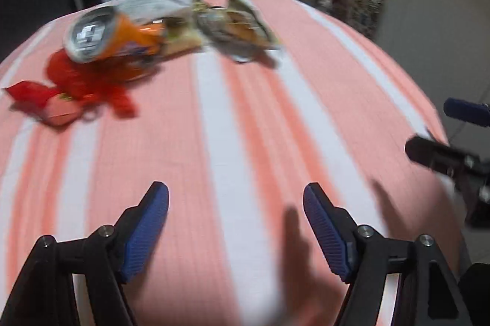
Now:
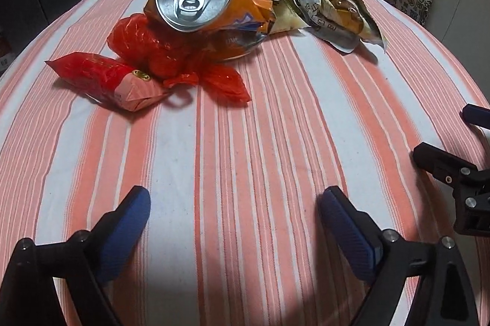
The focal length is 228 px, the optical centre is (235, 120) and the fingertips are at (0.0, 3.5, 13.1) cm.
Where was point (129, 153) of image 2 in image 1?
[53, 158]
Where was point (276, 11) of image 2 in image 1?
[173, 34]
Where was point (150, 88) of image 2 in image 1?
[70, 107]
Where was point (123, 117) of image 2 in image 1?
[53, 130]
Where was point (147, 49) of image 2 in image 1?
[64, 77]
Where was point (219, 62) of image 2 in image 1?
[121, 82]
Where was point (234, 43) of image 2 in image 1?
[133, 66]
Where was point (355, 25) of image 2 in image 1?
[248, 35]
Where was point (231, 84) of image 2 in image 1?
[126, 100]
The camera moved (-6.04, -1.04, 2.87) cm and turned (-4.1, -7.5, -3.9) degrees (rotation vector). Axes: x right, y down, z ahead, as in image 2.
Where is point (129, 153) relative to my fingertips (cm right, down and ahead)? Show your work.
Same point in image 1: (53, 158)
Lens distortion: too large to triangulate
Depth: about 12.1 cm
Right of the camera: about -6.2 cm
Down from the camera: about 1.9 cm
From the fingertips = (right, down, depth) - fingertips = (-6.2, 1.9, 12.1) - (0.0, 3.5, 13.1) = (-6.2, -1.6, -1.0) cm
Between the fingers? no
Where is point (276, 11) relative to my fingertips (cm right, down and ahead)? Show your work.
Same point in image 1: (173, 34)
Lens distortion: too large to triangulate
Depth: about 17.8 cm
Right of the camera: about 3.5 cm
Down from the camera: about -9.4 cm
From the fingertips = (right, down, depth) - fingertips = (3.5, -9.4, 17.8) - (0.0, 3.5, 13.1) = (3.5, -12.9, 4.7) cm
Between the fingers? no
